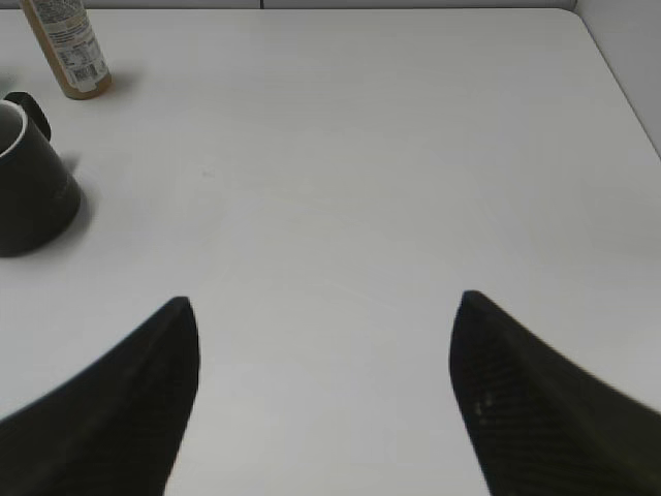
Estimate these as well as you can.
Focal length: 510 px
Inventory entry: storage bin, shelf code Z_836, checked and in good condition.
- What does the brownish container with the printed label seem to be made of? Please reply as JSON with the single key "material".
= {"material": "plastic or glass"}
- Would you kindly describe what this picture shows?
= The picture shows a mostly empty white tabletop with a dark mug and part of a brownish labelled container at the left, and two dark gripper fingers at the bottom.
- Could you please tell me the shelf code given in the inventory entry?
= The shelf code is Z_836.
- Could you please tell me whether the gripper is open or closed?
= The gripper is open.
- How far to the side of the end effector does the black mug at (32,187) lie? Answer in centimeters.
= left: 20.8
